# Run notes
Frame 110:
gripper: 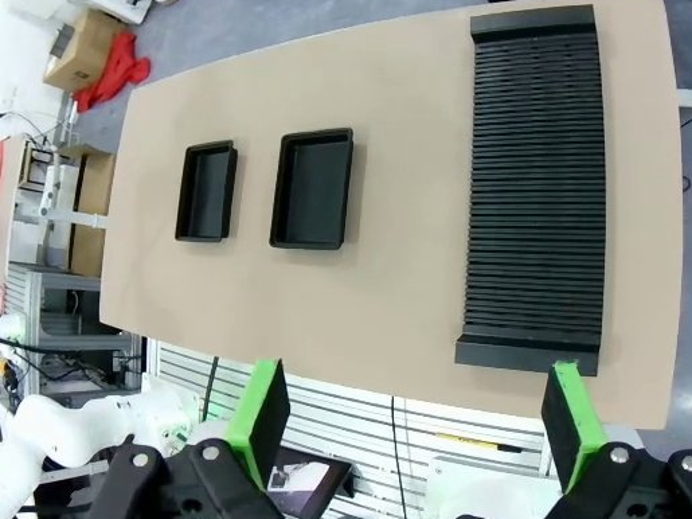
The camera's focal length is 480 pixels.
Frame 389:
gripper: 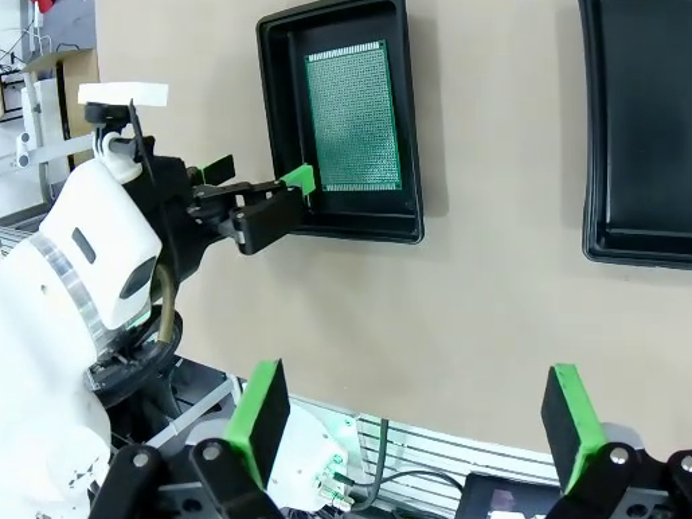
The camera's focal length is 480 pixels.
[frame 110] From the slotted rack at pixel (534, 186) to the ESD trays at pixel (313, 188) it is 0.360 m.
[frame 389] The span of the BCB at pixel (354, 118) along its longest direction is 0.122 m.
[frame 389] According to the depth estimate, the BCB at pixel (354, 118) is 0.385 m from the camera.
